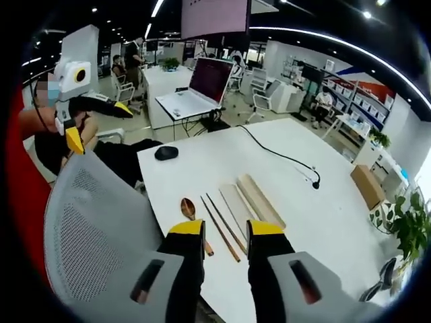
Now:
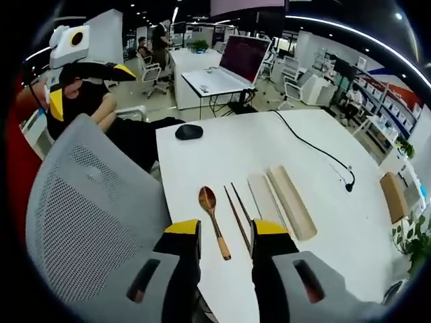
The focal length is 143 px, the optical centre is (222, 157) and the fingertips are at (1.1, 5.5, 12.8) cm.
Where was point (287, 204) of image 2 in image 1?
[256, 206]
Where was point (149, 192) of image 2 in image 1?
[138, 207]
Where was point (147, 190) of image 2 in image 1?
[137, 206]
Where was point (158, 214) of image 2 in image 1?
[146, 224]
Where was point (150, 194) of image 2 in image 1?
[139, 208]
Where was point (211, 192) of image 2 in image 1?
[190, 202]
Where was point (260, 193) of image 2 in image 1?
[232, 199]
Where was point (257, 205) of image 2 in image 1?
[230, 210]
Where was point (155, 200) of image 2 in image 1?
[143, 213]
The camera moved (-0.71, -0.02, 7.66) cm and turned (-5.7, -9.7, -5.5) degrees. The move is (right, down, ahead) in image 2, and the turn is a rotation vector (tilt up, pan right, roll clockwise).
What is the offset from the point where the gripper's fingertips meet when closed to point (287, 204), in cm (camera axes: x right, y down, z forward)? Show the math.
In image 1: (256, 206)
Lens distortion: too large to triangulate
Depth ≈ 33.0 cm
Right of the camera ≈ 17.1 cm
Down from the camera ≈ 12.4 cm
From the fingertips = (right, down, depth) - fingertips = (17.1, 12.4, 33.0) - (1.1, 5.5, 12.8) = (16.0, 6.9, 20.2) cm
Between the fingers? no
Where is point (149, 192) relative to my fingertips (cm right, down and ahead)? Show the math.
In image 1: (138, 207)
Lens distortion: too large to triangulate
Depth ≈ 30.8 cm
Right of the camera ≈ -17.6 cm
Down from the camera ≈ 8.6 cm
From the fingertips = (right, down, depth) - fingertips = (-17.6, 8.6, 30.8) - (1.1, 5.5, 12.8) = (-18.7, 3.1, 18.0) cm
Between the fingers? no
